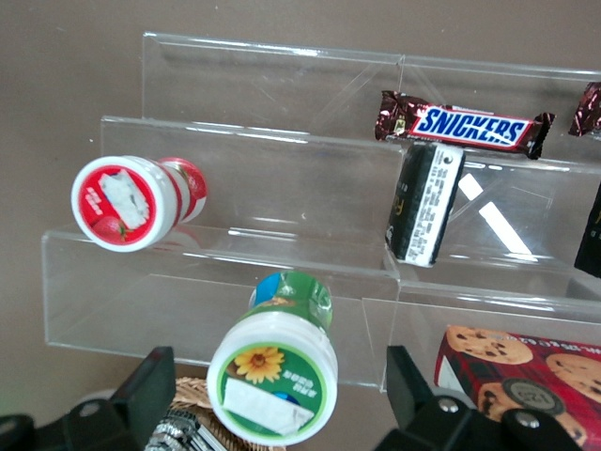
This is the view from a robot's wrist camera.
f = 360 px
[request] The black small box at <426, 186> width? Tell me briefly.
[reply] The black small box at <426, 186> measures 3.7 centimeters across.
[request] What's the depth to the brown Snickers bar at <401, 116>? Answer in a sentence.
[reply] The picture puts the brown Snickers bar at <401, 116> at a depth of 30.8 centimeters.
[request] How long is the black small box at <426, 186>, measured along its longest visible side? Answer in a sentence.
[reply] Measured end to end, the black small box at <426, 186> is approximately 7.5 centimeters.
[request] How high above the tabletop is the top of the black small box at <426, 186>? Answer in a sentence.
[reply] Measured up from the tabletop, the highest point of the black small box at <426, 186> is at 14.2 centimeters.
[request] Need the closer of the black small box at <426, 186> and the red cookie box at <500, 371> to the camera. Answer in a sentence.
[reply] Checking the black small box at <426, 186> against the red cookie box at <500, 371>, the one with less depth is the red cookie box.
